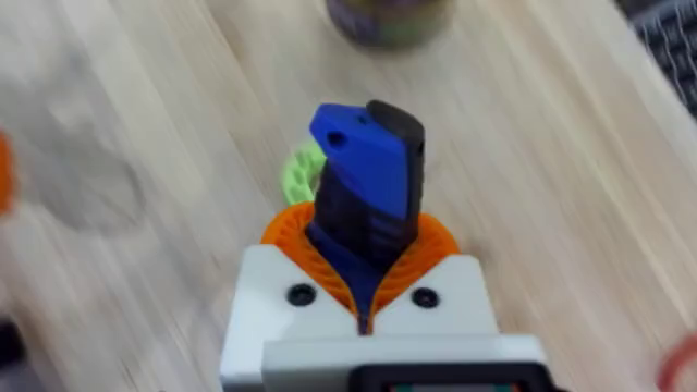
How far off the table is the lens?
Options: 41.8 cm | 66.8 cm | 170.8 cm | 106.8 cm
41.8 cm
